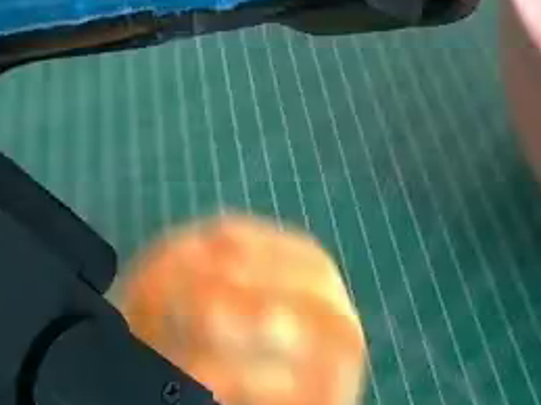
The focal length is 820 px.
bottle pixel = not in frame
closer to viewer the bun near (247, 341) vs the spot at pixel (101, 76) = the bun near (247, 341)
